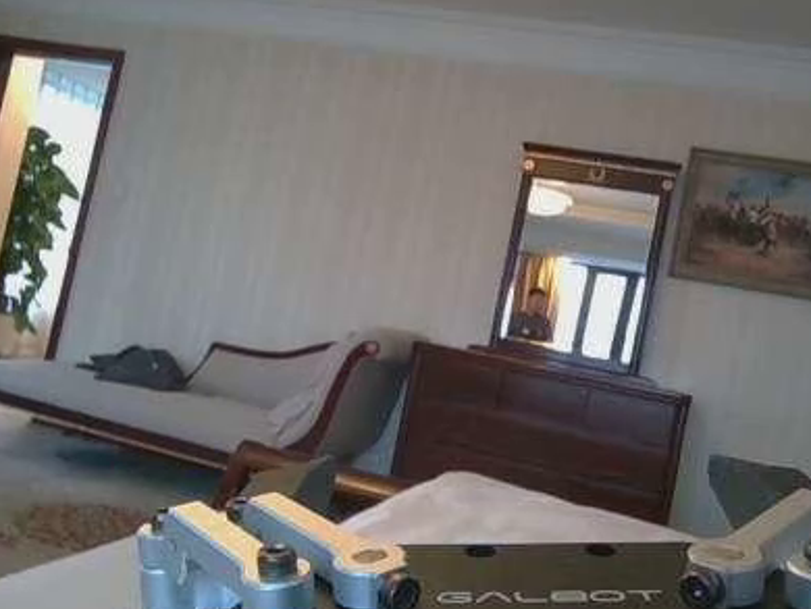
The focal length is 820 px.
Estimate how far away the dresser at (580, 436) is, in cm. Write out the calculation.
Physical size ≈ 109.4 cm
Edge pixels: (407, 408), (679, 453)
Apparent size = √((679 − 407)² + (453 − 408)²) = 276 px
Distance from the camera = focal length × physical size ÷ apparent size = 820 × 109.4 ÷ 276 = 325.0 cm
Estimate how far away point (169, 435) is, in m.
3.271
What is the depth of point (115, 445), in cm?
396.6
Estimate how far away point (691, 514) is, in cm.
348.5
